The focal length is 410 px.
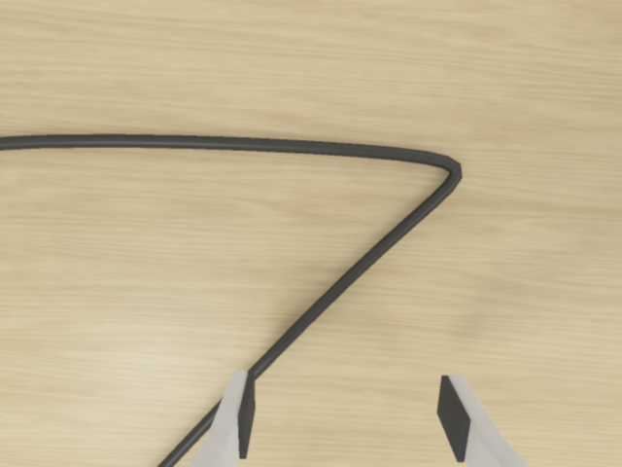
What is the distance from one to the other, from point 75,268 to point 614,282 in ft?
0.762

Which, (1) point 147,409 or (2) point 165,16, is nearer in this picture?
(2) point 165,16

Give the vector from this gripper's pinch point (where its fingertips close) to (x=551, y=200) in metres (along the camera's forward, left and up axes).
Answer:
(0.018, -0.087, 0.073)

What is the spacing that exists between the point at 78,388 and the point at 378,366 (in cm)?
13.5

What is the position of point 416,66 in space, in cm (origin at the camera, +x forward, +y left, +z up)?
(16.2, -4.2, 6.6)

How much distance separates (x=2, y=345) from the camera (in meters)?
0.180

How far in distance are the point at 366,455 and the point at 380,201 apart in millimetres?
117

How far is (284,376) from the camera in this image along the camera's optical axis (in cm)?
18.2

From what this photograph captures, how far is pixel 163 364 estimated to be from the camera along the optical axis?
7.14 inches

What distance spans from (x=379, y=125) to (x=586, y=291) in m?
0.115

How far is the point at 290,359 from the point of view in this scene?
7.12 inches

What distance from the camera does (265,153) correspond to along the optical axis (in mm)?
167

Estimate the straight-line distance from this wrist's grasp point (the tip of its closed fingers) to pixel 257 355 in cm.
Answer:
4.7

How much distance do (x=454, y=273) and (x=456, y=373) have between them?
46 mm

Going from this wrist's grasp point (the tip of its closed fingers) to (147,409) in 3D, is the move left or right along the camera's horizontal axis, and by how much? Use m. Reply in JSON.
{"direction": "left", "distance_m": 0.088}

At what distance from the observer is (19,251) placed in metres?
0.174

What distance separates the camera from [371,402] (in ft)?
0.604

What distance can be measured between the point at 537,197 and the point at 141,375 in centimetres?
18.8

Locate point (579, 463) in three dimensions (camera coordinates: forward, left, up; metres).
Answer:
(0.189, -0.125, -0.107)

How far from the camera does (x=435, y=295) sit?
0.176 meters

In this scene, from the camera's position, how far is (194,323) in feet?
0.585

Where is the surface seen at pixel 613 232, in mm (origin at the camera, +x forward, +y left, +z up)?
(172, -128, 1)

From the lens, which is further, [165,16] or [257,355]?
[257,355]
